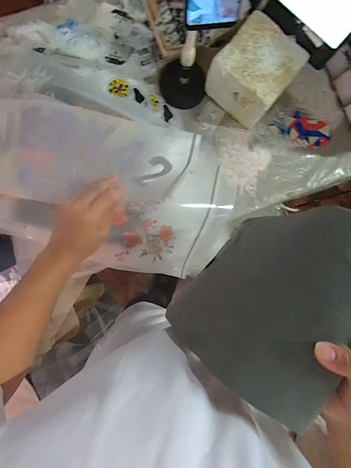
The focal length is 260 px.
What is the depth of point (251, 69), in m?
0.49
